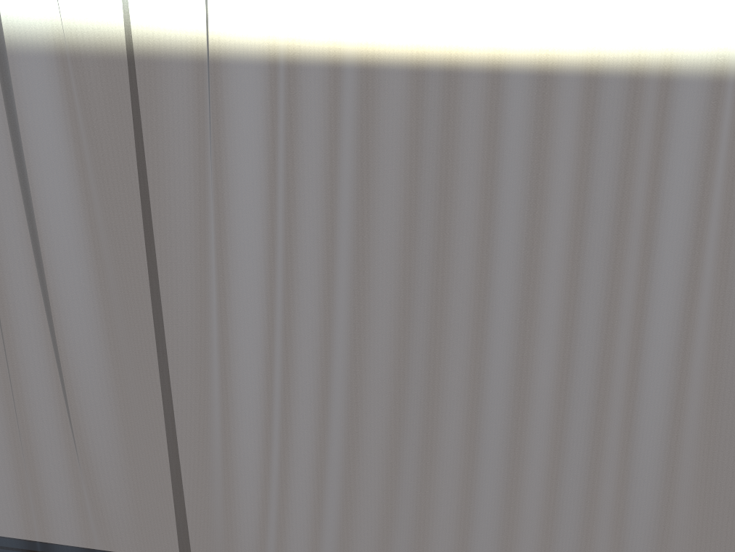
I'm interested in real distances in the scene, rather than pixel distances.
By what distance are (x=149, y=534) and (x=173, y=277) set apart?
1.88 feet

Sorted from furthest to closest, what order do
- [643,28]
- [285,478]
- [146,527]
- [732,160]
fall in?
[146,527] > [285,478] > [732,160] > [643,28]

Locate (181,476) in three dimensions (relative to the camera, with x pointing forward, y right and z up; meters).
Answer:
(1.31, -0.36, -0.39)

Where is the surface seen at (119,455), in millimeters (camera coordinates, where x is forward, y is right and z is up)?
(1335, -489, -355)

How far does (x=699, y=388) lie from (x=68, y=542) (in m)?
1.31

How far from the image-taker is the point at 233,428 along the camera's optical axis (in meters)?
1.21

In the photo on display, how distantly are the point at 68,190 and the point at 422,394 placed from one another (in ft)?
2.36

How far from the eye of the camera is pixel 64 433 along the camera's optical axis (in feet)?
4.51

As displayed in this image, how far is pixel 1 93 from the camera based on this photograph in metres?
1.18

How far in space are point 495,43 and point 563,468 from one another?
75cm

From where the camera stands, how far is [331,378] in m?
1.20

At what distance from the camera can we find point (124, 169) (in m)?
1.14

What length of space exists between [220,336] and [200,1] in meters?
0.56

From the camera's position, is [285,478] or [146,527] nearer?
[285,478]

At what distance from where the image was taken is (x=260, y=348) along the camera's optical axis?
120 cm

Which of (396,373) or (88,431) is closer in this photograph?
(396,373)

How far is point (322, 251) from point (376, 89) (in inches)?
12.1

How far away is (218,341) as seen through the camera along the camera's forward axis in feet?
3.78

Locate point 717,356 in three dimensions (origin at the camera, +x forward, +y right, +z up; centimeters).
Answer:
(102, 59, -13)

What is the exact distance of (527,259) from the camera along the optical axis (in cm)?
98

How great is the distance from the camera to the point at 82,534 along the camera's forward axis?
1441mm

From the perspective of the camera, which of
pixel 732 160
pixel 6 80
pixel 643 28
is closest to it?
pixel 643 28

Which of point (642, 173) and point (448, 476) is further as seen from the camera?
point (448, 476)
